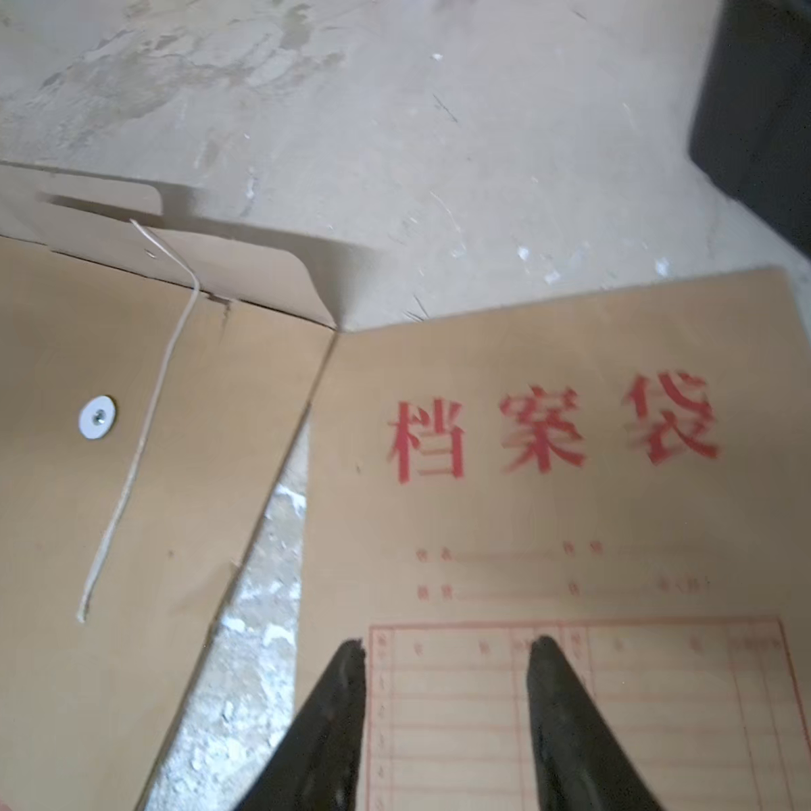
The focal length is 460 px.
1. Looking at this frame, should the TCP go left to align with the white closure disc seen at (101, 409)? Format: JSON
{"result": true}
2. please estimate depth for the white closure disc seen at (101, 409)
(in inches) Format: JSON
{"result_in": 10.6}
